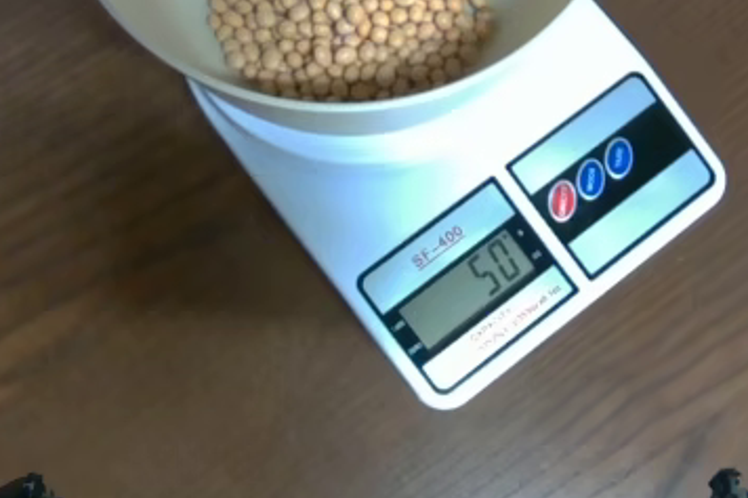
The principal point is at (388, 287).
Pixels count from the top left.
What is the camera-relative position of the display, in cm, with the axes x right, y down, z forward?
4.0, -0.7, 25.9
